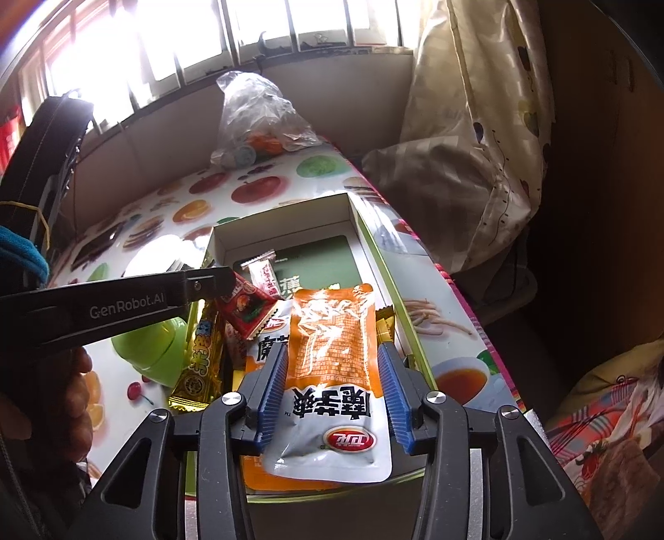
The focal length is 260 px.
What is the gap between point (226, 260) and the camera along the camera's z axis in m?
0.253

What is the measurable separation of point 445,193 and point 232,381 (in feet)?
1.679

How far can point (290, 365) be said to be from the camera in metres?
0.130

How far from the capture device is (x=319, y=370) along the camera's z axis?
123mm

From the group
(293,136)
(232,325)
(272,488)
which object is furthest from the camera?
(293,136)

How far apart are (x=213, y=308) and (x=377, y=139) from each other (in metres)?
0.616

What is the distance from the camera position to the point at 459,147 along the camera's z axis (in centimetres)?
43.1

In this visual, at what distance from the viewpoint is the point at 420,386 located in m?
0.084

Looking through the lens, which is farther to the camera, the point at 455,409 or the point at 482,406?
the point at 482,406

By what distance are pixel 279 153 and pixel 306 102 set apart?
0.182 metres

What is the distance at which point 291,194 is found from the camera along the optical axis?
335mm

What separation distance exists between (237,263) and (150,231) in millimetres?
247

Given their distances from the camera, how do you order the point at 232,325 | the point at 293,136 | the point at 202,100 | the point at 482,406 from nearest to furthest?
the point at 482,406 → the point at 232,325 → the point at 293,136 → the point at 202,100

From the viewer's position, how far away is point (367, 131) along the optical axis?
57.2 cm

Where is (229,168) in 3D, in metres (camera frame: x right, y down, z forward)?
(-0.207, -0.234, 0.458)

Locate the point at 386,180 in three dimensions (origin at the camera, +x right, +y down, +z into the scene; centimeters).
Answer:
(13.0, -23.9, 55.6)

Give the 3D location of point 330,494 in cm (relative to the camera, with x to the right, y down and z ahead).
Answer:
(0.0, 10.1, 9.1)

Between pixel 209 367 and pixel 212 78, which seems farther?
pixel 212 78

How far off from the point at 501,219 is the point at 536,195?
0.109 metres

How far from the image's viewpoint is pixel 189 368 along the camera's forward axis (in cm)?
13.3

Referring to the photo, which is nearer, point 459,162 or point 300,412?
point 300,412

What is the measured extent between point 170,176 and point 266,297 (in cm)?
57.1

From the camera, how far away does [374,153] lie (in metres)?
0.582
